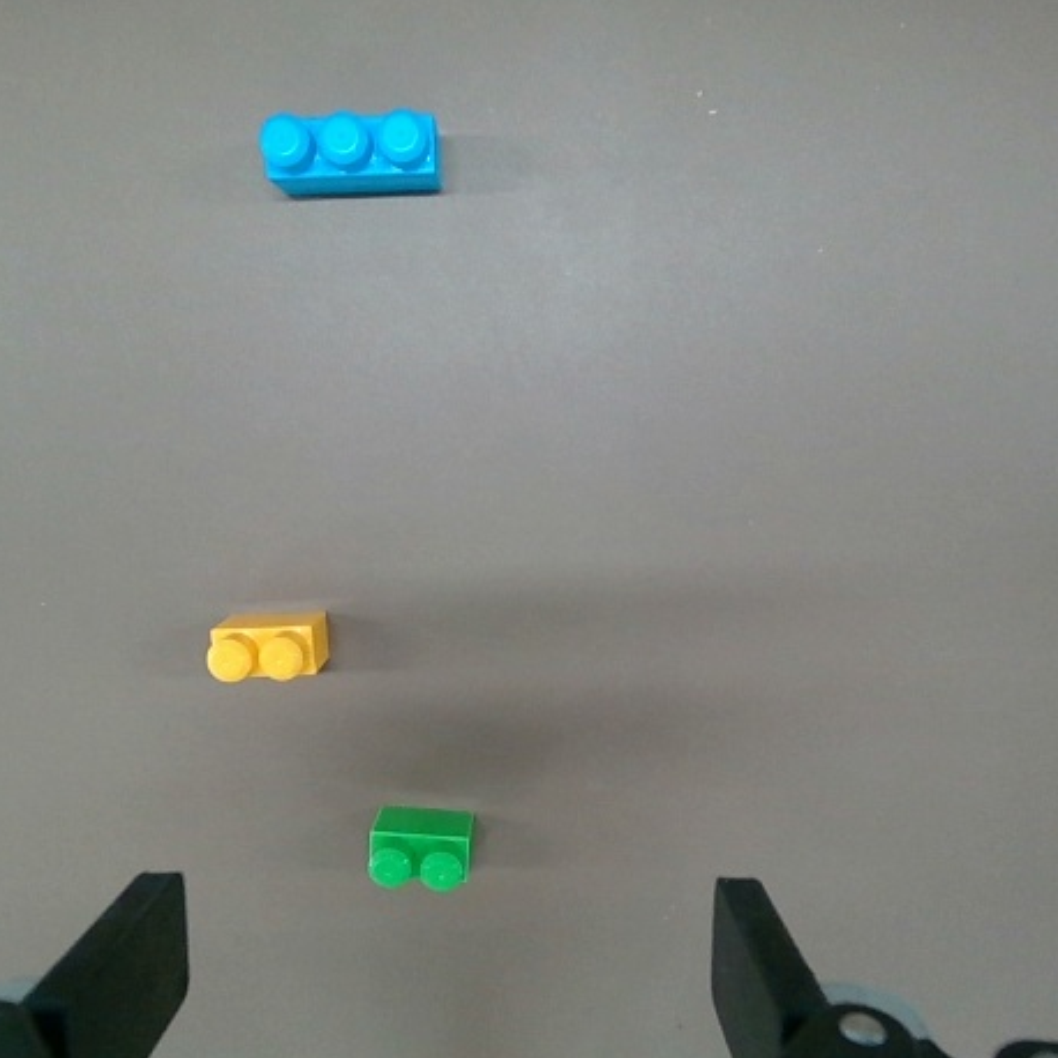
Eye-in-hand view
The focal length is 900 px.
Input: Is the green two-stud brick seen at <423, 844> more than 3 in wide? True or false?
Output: False
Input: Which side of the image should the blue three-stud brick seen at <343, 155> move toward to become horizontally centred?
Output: right
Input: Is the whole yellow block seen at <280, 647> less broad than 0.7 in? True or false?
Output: False
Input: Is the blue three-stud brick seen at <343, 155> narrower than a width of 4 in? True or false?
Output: True
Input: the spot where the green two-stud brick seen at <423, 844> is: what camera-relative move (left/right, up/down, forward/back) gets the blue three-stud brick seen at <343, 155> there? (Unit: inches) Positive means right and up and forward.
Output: (+1.4, -15.7, +3.1)
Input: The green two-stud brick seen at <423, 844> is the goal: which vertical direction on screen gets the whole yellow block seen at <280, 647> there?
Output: down
